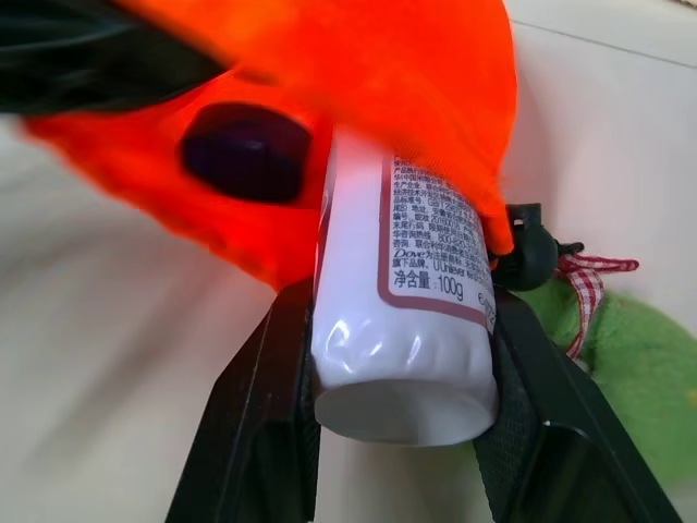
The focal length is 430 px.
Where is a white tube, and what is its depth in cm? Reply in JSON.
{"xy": [403, 318], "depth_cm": 6.2}
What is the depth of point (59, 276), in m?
0.14
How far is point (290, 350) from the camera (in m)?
0.07
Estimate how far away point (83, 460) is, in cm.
10.2
